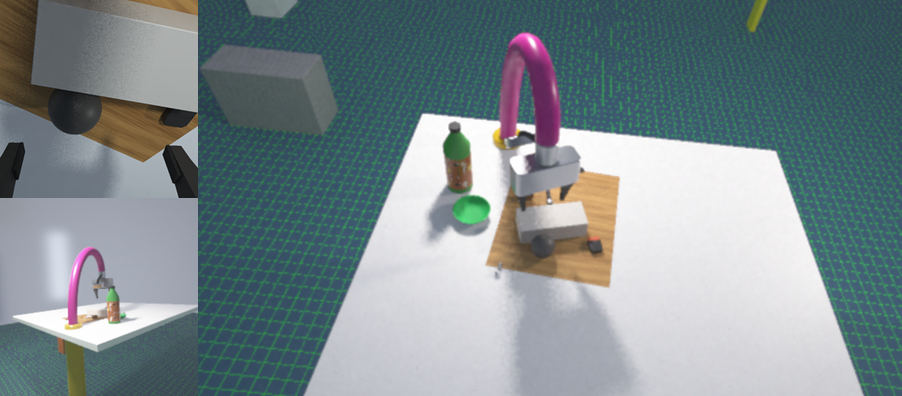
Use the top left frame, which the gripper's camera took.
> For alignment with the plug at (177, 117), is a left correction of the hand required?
No
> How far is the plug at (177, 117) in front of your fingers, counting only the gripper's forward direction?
~10.8 cm
